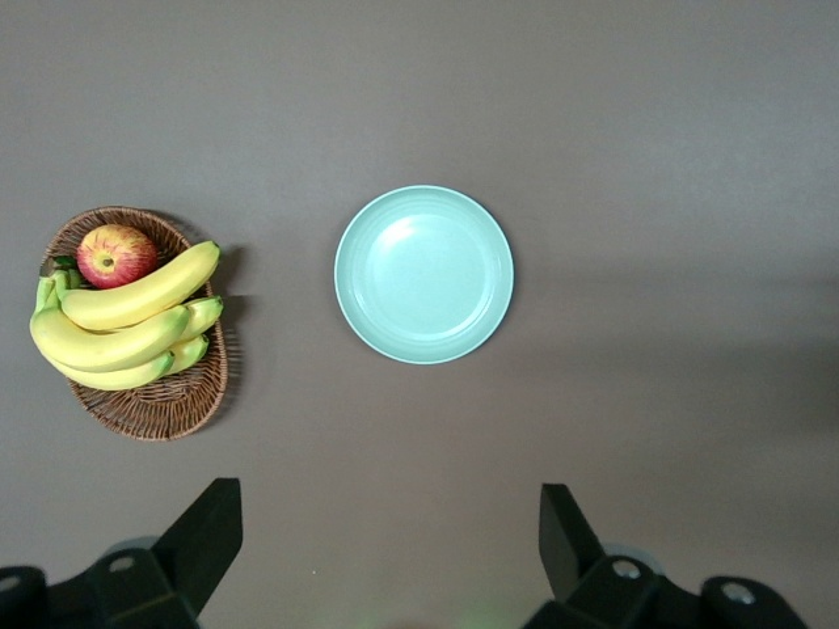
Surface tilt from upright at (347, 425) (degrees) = 90°
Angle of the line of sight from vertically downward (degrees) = 11°
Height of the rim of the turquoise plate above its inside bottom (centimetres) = 2cm
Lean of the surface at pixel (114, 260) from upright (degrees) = 80°
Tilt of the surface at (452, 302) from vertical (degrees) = 87°
